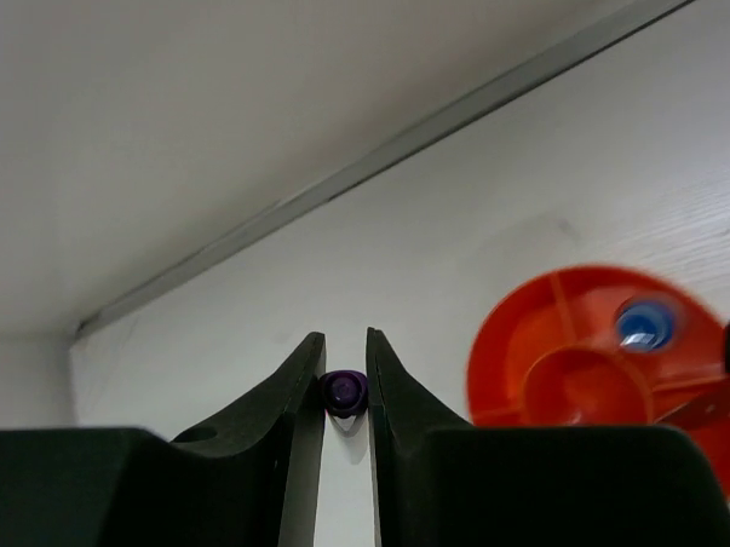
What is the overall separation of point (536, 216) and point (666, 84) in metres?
0.123

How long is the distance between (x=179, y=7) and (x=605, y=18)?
0.993ft

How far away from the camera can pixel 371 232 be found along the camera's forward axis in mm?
469

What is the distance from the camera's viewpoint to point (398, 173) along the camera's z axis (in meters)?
0.454

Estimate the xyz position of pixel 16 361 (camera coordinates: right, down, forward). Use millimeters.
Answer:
(-599, 151, 809)

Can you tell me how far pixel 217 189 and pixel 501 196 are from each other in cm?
27.6

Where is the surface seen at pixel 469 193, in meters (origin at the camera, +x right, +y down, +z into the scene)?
(0.089, -0.069, 0.411)

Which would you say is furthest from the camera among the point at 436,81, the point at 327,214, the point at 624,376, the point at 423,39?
the point at 327,214

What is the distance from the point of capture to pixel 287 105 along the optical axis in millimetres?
381

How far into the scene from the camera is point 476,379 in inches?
11.80

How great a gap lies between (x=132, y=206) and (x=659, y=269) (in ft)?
1.511

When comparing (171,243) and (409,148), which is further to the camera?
(171,243)

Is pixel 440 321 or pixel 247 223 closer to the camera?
pixel 440 321

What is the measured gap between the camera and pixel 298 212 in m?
0.528

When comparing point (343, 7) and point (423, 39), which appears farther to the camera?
point (423, 39)

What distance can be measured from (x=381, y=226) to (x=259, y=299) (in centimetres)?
18.3

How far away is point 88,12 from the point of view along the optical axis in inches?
10.18

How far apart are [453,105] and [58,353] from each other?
82.8cm

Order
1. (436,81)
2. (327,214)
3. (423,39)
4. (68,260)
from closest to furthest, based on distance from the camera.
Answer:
(423,39)
(436,81)
(327,214)
(68,260)

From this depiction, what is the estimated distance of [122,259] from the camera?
1.943 ft

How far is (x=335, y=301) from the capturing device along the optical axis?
48.9 centimetres

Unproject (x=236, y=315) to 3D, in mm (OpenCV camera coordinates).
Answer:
(-155, 50, 576)

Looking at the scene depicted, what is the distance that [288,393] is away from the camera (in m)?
0.094
